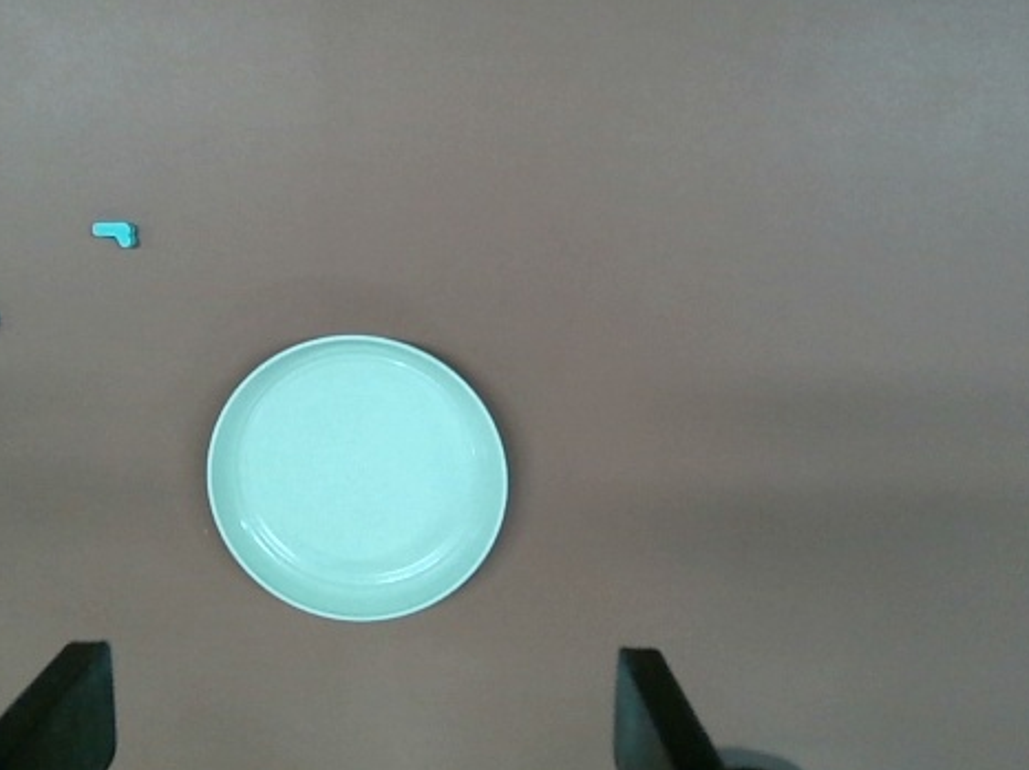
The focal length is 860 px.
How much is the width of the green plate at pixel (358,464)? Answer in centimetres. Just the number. 19.7
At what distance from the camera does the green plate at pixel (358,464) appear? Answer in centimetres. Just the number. 58.0
